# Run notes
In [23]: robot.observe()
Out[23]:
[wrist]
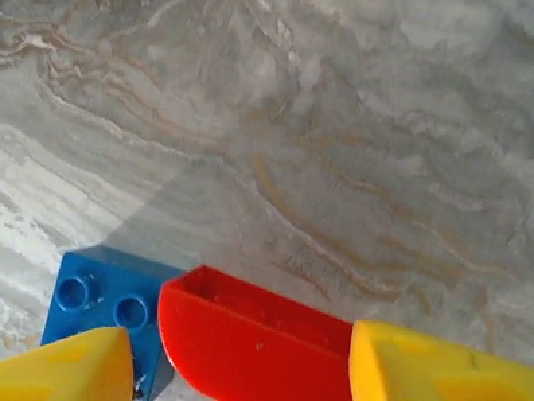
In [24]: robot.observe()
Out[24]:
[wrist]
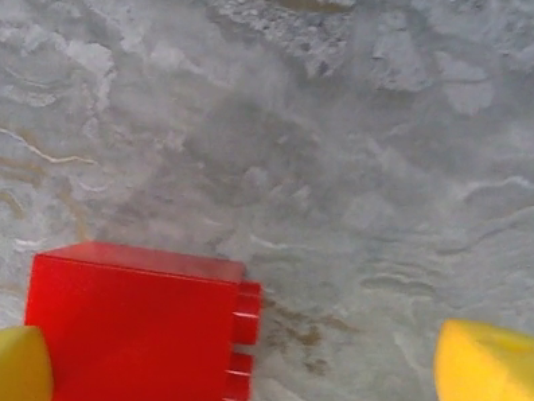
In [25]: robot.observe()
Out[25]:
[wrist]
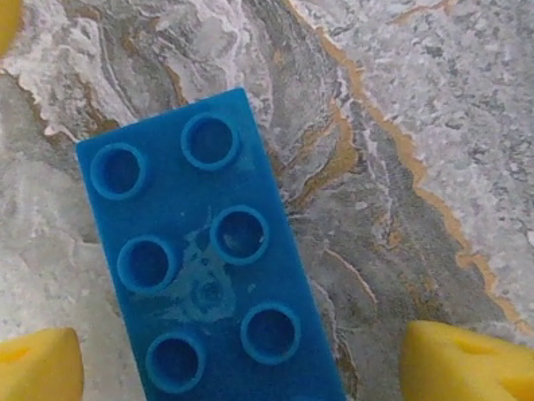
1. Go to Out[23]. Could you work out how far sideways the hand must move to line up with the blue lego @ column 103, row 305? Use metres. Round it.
Left 0.03 m.
